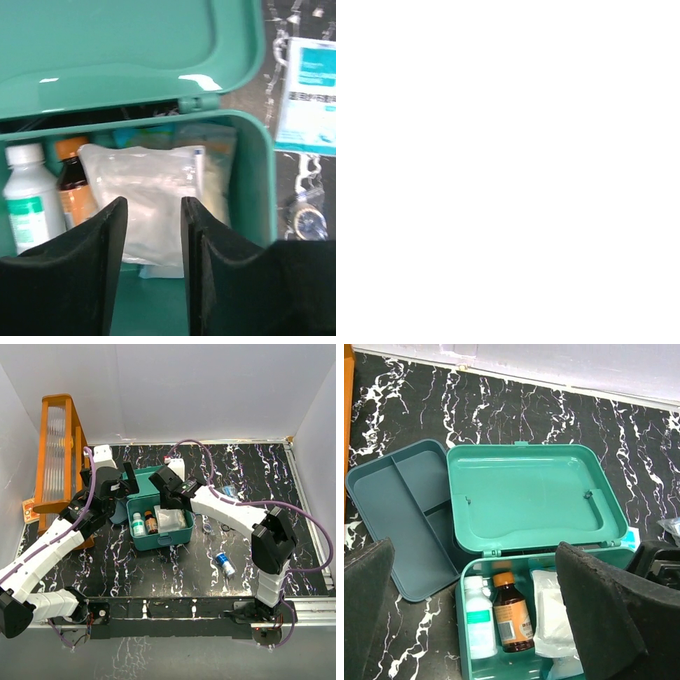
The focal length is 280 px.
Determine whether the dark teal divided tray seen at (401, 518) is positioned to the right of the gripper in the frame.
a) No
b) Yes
a
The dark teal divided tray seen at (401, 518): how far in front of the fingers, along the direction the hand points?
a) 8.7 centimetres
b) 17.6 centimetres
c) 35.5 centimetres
b
